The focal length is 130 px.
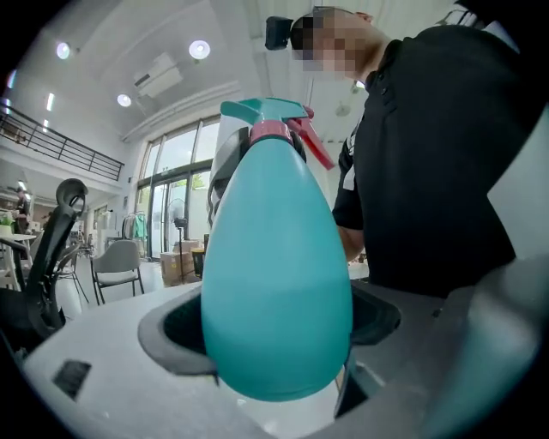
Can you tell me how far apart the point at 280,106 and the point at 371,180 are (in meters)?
0.209

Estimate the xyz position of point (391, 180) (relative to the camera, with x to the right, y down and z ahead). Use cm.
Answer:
(19.9, -6.4, 17.2)

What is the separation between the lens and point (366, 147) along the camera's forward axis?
22.3 centimetres

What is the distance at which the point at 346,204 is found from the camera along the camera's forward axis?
32.7 cm

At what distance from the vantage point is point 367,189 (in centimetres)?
22.6

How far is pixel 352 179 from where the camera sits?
0.978 feet

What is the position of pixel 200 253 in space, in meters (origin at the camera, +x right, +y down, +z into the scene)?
(-1.167, 0.555, 1.834)

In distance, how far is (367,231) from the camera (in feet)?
0.766

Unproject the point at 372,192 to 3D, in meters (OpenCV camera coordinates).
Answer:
(0.189, -0.049, 0.213)

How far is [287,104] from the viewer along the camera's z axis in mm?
145

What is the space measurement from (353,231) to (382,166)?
0.631 ft

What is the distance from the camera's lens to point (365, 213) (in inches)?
9.37

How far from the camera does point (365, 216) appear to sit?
9.39 inches

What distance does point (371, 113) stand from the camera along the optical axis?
8.02 inches
